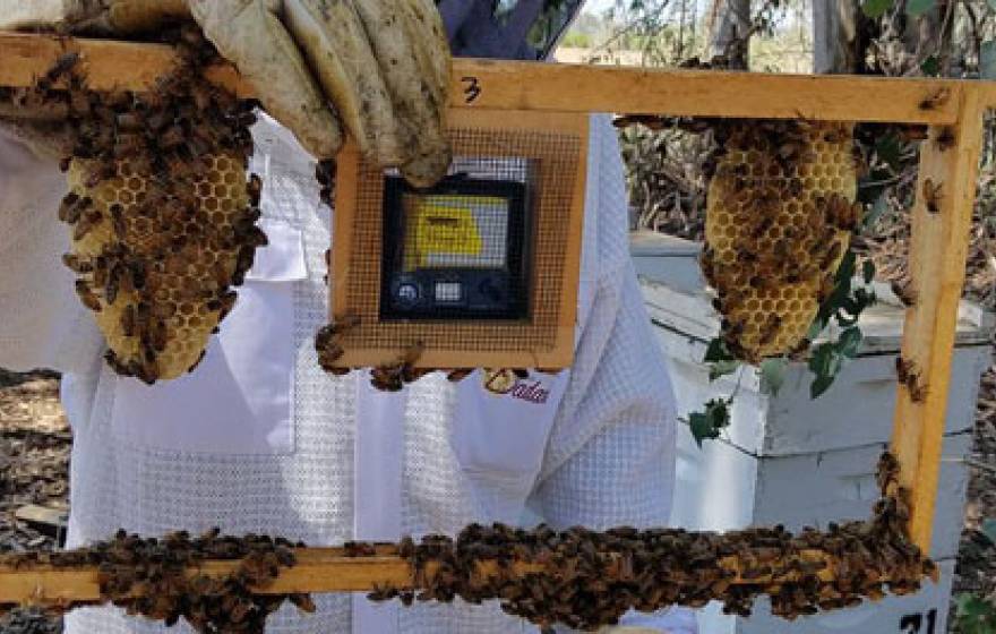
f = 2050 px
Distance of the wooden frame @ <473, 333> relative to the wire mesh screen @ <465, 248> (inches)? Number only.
1.5
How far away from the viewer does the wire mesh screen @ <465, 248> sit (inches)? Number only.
34.1
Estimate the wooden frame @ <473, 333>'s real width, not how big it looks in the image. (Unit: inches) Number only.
5.1
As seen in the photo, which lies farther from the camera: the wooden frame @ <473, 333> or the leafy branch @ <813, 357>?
leafy branch
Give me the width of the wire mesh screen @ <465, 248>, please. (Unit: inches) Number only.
4.4
